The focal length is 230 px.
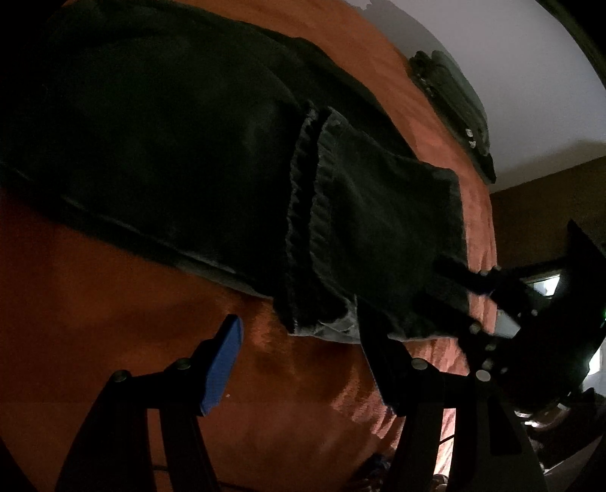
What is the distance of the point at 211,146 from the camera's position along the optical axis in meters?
0.15

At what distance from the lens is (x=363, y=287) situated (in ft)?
0.71

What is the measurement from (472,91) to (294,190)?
0.95 metres

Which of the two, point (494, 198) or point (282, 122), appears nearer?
point (282, 122)

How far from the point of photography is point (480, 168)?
2.386 ft

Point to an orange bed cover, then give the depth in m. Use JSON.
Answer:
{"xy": [114, 310], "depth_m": 0.107}

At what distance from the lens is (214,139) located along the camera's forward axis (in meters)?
0.15

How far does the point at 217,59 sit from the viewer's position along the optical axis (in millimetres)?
156

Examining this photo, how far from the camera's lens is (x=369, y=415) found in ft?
0.66

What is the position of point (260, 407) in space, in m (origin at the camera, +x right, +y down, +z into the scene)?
(-0.031, 0.115, 0.148)

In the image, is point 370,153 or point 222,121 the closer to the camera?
point 222,121

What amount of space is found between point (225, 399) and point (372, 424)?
0.17 metres

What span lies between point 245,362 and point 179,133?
0.567ft

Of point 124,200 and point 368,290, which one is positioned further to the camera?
point 368,290

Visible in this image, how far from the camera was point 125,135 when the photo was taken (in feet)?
0.37

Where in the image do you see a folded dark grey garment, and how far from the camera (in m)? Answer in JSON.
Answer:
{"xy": [455, 102], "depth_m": 0.542}

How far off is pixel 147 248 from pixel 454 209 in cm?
38.1

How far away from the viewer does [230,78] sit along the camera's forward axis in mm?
164

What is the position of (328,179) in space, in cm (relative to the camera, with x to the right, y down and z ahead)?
(2.4, -6.7, 20.6)
